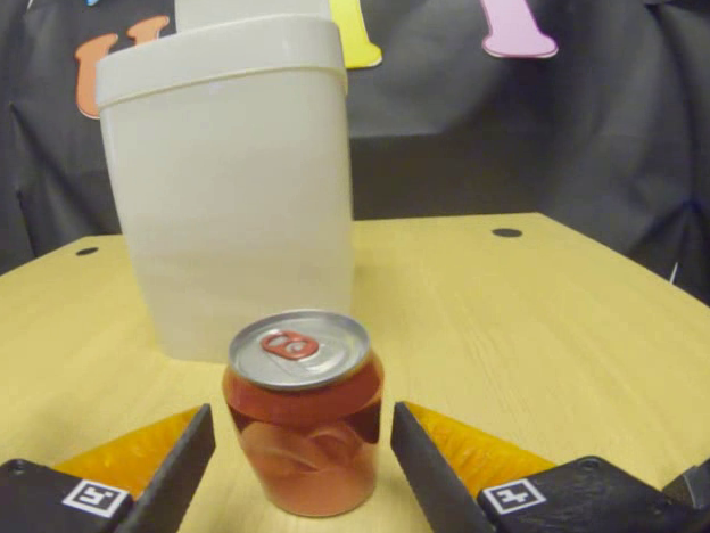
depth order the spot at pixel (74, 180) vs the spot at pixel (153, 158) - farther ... The spot at pixel (74, 180).
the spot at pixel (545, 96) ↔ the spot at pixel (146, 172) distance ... 72.1 centimeters.
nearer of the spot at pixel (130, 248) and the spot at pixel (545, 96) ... The spot at pixel (130, 248).
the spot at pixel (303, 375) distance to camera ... 12.2 centimeters.
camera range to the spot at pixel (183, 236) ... 24.7 centimeters.
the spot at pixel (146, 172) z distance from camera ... 22.4 centimeters.
